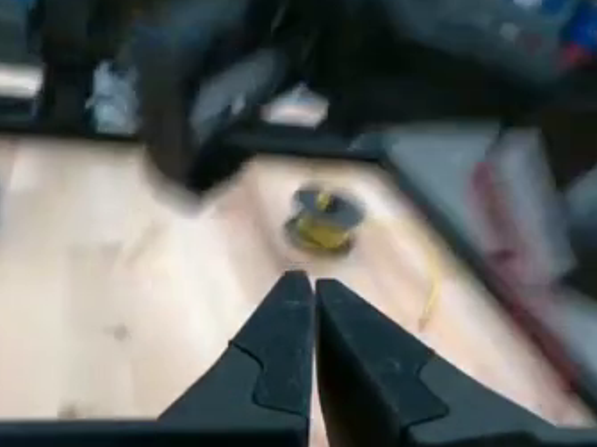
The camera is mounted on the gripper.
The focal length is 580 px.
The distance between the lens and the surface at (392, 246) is 0.566 meters.
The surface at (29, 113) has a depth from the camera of 0.565 meters.
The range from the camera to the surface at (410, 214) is 0.629 meters.
